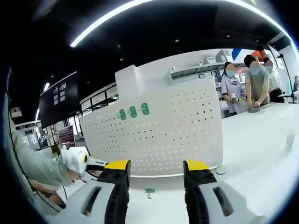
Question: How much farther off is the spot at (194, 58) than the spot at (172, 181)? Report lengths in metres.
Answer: 2.1m

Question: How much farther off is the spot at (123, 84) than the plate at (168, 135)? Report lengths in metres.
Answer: 2.5m

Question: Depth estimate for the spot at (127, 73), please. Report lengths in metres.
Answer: 2.8m

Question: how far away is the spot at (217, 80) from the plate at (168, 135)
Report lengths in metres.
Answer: 2.9m

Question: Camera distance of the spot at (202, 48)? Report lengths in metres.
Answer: 2.4m

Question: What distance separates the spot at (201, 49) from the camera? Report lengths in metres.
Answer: 2.4m

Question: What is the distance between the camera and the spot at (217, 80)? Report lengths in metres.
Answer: 2.4m

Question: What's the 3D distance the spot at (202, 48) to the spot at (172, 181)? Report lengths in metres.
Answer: 3.5m

